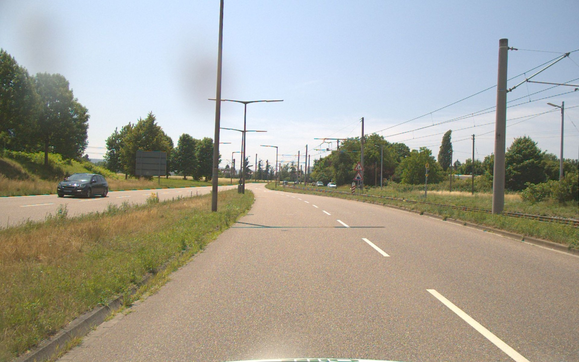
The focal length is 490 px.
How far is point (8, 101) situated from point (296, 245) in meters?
46.7

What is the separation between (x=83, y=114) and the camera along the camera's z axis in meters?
55.9

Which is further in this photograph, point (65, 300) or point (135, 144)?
point (135, 144)

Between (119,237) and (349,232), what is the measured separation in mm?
6522

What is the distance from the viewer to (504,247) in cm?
1103

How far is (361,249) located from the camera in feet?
34.7

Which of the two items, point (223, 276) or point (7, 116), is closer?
point (223, 276)

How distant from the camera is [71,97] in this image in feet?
175

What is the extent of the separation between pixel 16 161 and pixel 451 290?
52964 mm

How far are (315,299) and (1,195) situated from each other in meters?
25.5

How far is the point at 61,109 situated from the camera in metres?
53.0

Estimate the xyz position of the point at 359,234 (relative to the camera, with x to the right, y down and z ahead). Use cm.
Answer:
(179, 148, 1339)

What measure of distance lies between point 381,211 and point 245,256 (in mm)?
14406

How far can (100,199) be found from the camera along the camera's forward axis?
95.3 ft

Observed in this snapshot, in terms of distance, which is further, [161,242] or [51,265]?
[161,242]

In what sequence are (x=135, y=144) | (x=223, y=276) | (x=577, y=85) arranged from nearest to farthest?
(x=223, y=276)
(x=577, y=85)
(x=135, y=144)

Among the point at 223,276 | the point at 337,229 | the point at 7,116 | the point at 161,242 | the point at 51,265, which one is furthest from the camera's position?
the point at 7,116

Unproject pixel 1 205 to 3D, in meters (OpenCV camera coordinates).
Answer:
(-12.10, 1.09, 20.15)

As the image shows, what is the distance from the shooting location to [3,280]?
19.4 ft

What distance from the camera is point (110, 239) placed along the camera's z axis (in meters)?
9.63

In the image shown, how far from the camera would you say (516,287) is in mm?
6930

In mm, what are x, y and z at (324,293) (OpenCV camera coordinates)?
(401, 1467, 6517)

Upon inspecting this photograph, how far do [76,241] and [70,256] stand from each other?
1079 millimetres
